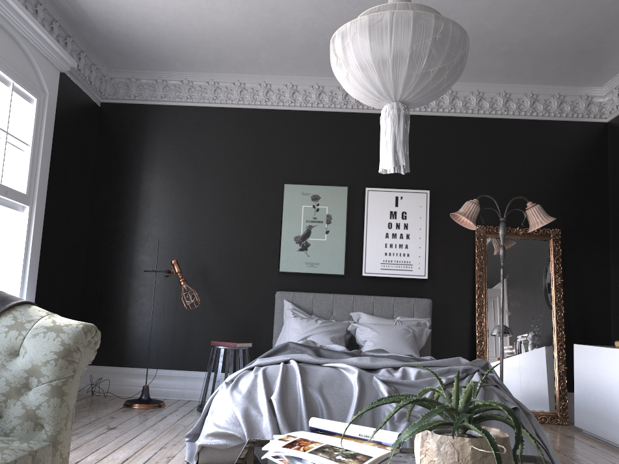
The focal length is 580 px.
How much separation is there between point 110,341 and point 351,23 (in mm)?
5049

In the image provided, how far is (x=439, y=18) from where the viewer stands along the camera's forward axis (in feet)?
9.75

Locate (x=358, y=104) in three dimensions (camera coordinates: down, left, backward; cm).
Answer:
(-154, -59, -703)

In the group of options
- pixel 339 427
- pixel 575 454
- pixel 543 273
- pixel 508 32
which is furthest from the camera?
pixel 543 273

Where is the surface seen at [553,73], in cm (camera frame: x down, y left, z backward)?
(-180, -278, -663)

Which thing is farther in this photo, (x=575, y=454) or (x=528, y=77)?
(x=528, y=77)

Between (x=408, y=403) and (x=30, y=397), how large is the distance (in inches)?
76.1

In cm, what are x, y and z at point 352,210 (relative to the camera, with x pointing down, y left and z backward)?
(-25, -52, -689)

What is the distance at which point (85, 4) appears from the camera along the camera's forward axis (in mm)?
5585

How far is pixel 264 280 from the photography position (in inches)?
267

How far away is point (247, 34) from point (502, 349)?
4.21 meters

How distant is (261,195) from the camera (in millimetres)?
6935

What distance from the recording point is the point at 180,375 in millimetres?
6622

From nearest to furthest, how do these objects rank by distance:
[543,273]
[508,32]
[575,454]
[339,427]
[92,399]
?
[339,427] → [575,454] → [508,32] → [92,399] → [543,273]

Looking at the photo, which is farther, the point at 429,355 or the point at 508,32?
the point at 429,355

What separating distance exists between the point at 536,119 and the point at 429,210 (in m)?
1.73

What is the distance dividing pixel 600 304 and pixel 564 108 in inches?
93.0

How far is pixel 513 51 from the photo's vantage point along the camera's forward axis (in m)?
6.13

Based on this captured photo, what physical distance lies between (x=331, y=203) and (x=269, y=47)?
6.23 feet

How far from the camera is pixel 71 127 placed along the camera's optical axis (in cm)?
634

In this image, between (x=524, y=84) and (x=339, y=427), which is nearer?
(x=339, y=427)

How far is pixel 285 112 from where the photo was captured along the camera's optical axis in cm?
708

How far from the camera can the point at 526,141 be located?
6.99 metres
